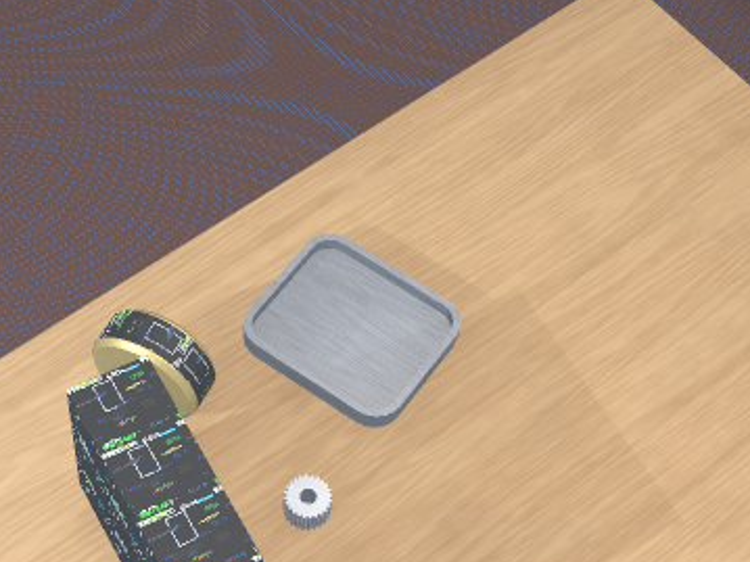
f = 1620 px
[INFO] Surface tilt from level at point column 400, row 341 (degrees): 0°
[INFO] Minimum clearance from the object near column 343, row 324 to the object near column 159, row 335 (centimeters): 5 centimetres
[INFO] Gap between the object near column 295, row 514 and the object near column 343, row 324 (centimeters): 6 centimetres
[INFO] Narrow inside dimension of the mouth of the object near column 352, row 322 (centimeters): 11 centimetres
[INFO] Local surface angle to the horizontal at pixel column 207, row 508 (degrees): 0°
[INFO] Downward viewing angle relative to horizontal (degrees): 57°
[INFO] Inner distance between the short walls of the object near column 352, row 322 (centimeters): 12 centimetres
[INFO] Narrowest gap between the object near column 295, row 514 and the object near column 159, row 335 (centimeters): 8 centimetres
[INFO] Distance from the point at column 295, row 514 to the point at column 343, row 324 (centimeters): 16 centimetres
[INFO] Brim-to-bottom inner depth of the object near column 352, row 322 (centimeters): 1 centimetre
